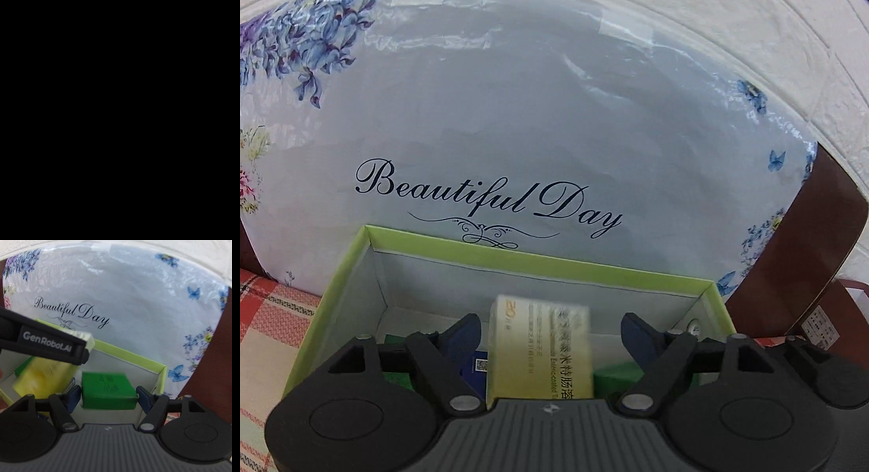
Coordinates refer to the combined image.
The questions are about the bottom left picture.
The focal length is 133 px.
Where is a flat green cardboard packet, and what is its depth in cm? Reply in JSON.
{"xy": [107, 390], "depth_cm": 12.1}
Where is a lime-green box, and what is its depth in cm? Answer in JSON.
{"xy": [129, 356], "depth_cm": 20.7}
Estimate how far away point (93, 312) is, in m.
0.198
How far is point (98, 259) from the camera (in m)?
0.152
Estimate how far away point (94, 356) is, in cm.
23.4
